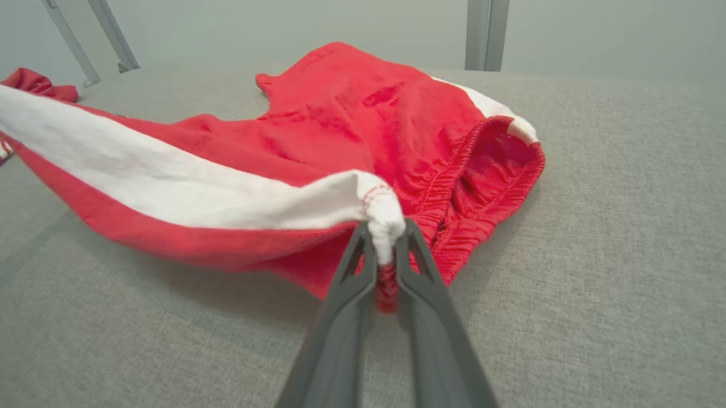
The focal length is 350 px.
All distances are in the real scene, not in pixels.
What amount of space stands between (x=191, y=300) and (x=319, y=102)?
0.554ft

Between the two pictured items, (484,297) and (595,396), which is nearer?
(595,396)

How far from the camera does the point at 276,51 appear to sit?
0.822 metres

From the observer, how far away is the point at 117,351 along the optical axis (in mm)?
188

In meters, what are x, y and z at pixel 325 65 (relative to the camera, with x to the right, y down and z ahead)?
(-0.039, -0.144, 0.367)

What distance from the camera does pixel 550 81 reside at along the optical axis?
1.142 ft

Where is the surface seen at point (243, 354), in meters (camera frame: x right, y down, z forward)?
(-0.058, 0.074, 0.174)

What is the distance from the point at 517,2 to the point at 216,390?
2.245 ft

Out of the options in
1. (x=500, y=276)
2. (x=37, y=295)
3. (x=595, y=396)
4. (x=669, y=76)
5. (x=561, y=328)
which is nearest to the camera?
(x=595, y=396)

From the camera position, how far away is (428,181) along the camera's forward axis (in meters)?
0.199

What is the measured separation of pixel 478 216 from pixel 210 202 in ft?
0.439

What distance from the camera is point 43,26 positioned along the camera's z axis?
32.83 inches

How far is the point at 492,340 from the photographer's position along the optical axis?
0.157 meters

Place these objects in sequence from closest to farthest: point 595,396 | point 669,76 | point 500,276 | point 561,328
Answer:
point 595,396 → point 561,328 → point 500,276 → point 669,76

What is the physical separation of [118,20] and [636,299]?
125.4 cm

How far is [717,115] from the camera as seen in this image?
26.5cm

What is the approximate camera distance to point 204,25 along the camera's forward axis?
0.859m

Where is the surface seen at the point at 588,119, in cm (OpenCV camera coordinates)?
(18.2, -6.8, 27.6)

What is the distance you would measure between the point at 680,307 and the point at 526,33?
0.590m

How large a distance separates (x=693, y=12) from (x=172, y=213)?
0.729m

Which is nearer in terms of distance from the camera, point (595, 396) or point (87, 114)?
point (595, 396)

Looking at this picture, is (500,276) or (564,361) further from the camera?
(500,276)

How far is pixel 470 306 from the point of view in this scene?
0.170m
